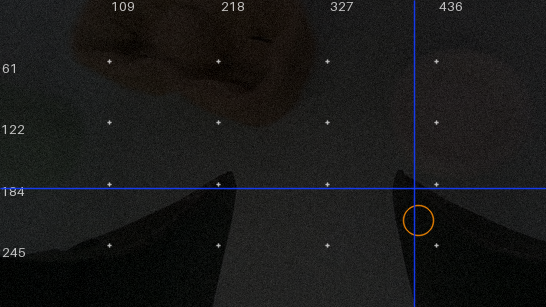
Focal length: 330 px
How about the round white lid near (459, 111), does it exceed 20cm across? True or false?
False.
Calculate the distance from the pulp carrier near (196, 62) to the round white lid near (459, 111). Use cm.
21.3cm.
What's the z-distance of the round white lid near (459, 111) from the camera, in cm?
24.2cm.
